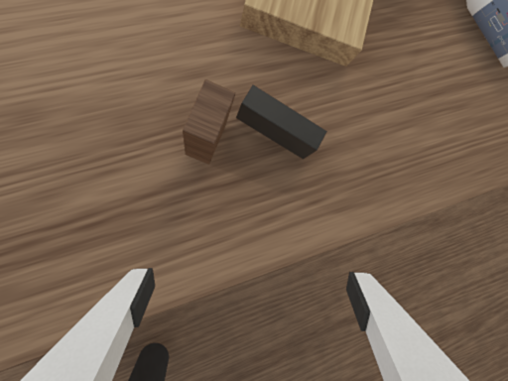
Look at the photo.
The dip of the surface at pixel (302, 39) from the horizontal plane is 90 deg.
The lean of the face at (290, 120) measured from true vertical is 90 deg.
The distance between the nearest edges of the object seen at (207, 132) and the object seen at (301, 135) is 1.5 centimeters.
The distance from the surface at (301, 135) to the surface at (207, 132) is 11.0 centimeters.
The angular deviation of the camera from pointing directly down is 13 deg.
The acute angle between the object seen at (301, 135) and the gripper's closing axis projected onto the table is 28 deg.
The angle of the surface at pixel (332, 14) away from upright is 90 deg.
